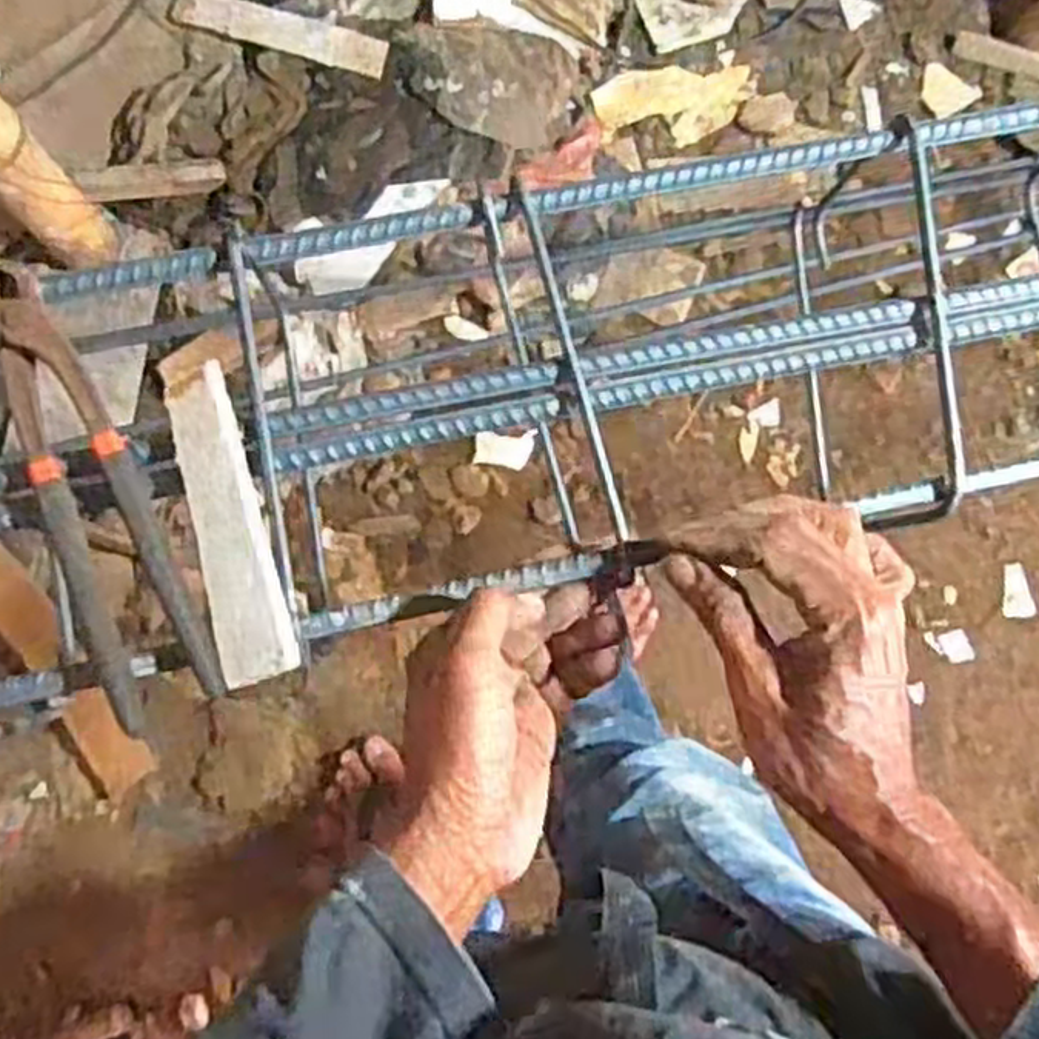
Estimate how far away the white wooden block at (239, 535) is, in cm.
49.3
